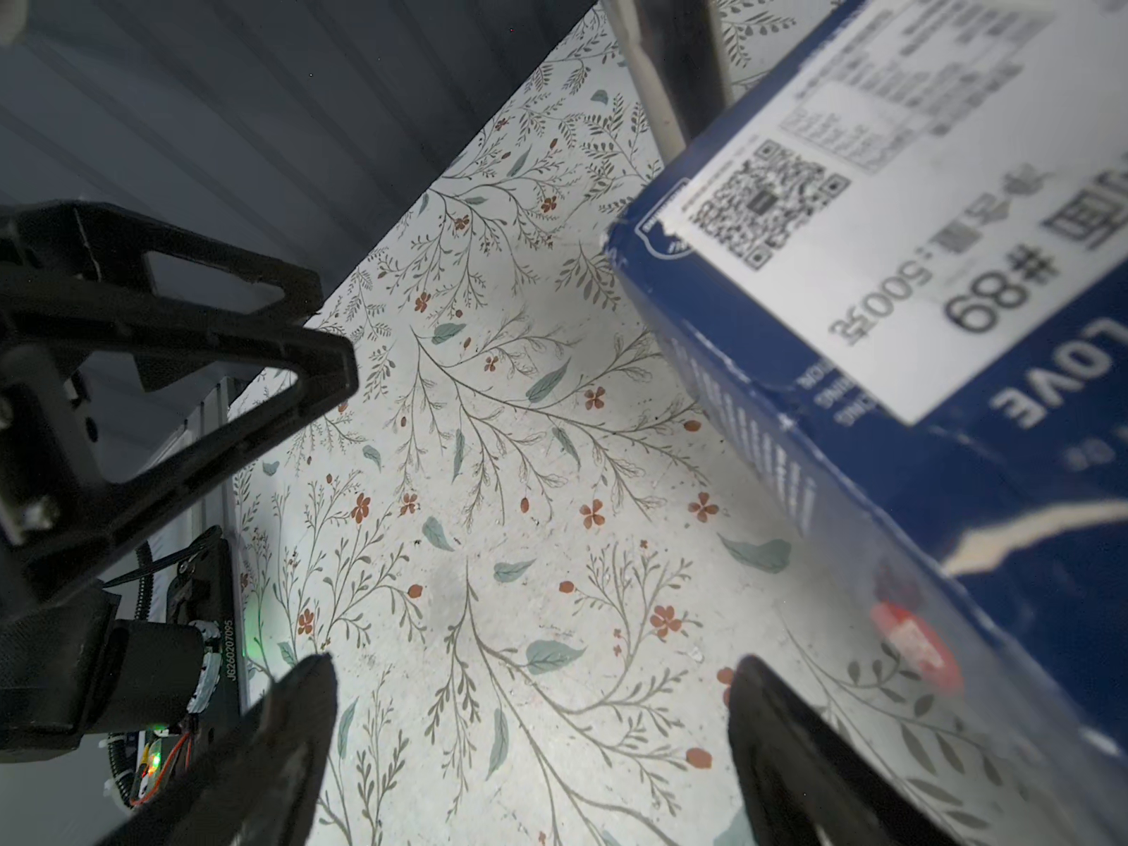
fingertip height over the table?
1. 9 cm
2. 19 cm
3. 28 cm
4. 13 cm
4. 13 cm
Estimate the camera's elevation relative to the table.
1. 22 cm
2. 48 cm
1. 22 cm
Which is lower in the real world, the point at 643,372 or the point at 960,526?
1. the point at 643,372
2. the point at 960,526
1. the point at 643,372
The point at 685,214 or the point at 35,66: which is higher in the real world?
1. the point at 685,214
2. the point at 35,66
2. the point at 35,66
